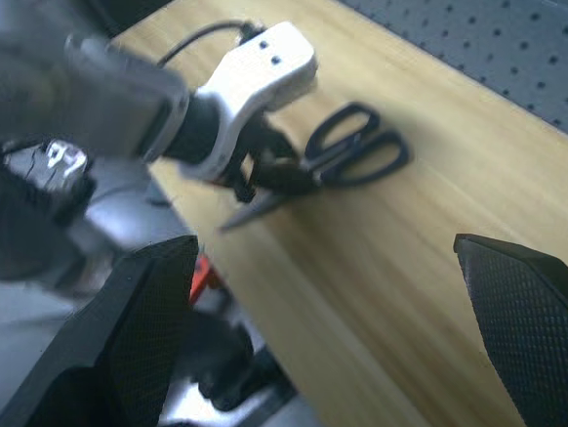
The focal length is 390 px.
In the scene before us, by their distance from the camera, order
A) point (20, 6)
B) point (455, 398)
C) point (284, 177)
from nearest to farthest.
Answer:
point (20, 6)
point (455, 398)
point (284, 177)

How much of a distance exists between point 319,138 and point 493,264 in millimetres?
291

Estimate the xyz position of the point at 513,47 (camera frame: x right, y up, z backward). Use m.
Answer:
(0.180, 0.130, -0.296)

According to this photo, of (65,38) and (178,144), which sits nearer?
(65,38)

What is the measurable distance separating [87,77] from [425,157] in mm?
261

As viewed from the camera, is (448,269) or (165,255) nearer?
(165,255)

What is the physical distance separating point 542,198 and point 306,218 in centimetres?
18.2

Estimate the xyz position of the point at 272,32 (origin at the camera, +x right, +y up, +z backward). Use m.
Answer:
(-0.008, 0.123, -0.260)

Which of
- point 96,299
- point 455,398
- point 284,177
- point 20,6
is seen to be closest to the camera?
point 96,299

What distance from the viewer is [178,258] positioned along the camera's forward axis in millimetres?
91

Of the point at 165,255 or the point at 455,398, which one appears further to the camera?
the point at 455,398

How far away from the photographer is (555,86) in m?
0.288

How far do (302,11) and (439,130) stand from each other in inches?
9.49

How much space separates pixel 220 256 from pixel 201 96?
0.137 metres

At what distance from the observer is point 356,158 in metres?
0.347

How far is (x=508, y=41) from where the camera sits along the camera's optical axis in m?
0.297

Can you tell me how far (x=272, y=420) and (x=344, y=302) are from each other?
64.5cm

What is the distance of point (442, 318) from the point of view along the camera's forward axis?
10.55 inches

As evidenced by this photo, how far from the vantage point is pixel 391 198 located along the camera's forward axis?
12.60 inches

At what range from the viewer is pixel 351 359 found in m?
0.269

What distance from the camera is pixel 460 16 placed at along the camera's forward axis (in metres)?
0.320

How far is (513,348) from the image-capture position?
79mm

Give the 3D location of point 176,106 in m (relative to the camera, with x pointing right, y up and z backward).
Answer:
(-0.064, 0.063, -0.228)
